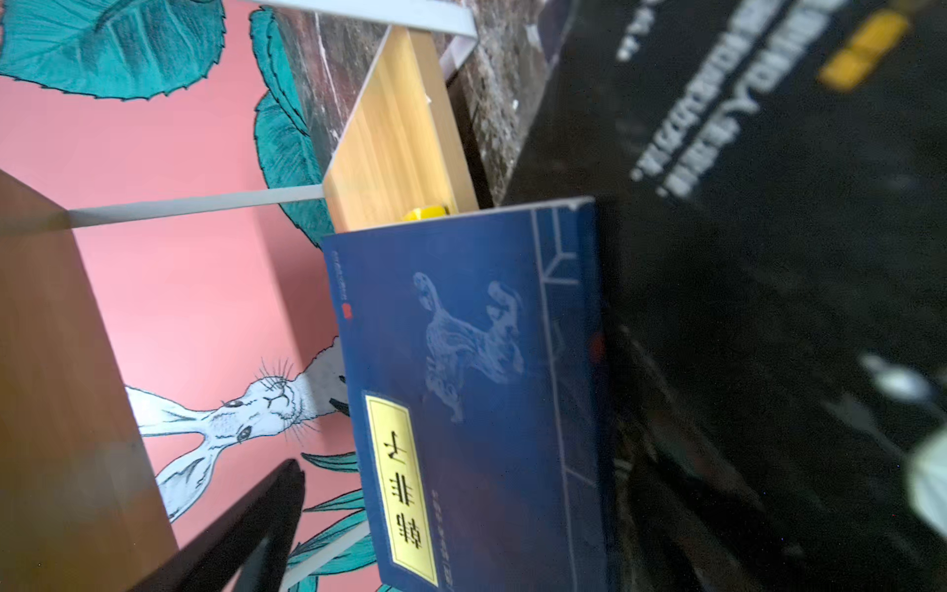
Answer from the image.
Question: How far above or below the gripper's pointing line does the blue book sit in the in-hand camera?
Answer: Looks like 4.0 cm up.

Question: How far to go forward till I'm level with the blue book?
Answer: 2.5 cm more.

